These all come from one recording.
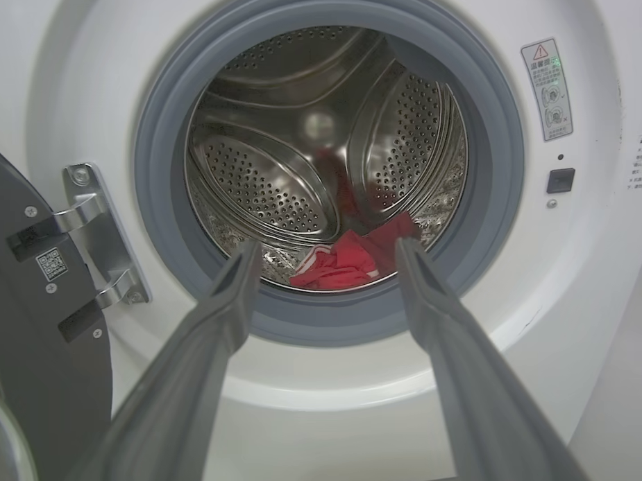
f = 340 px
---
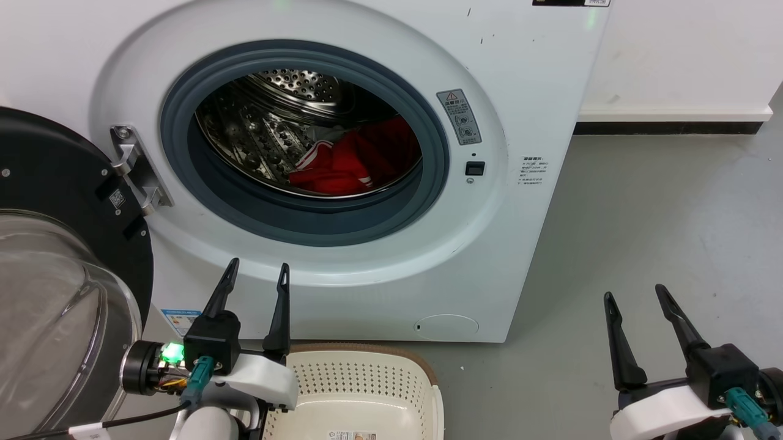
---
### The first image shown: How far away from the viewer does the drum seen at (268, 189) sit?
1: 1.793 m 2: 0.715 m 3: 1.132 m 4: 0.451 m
2

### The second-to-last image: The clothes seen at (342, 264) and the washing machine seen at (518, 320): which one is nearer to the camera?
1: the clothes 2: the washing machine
2

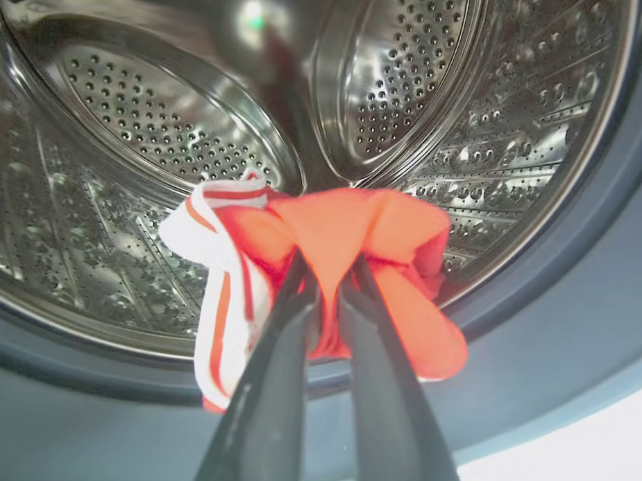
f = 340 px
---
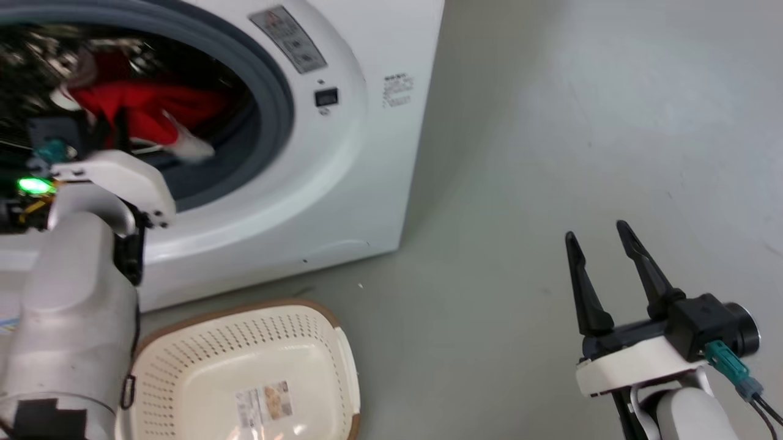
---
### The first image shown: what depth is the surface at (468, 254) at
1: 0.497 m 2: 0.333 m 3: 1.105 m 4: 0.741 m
2

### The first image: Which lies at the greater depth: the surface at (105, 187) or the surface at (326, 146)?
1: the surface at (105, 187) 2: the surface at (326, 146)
2

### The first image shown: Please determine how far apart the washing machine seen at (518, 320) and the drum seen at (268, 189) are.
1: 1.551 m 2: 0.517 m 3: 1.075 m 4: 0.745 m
2

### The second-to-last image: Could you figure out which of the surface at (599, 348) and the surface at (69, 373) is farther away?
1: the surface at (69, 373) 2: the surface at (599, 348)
1

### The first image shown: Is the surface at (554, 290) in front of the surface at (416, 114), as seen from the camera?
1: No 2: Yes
2

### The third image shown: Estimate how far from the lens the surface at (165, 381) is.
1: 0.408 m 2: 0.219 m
2

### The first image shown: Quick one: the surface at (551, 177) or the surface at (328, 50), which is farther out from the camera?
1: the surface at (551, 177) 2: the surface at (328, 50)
2

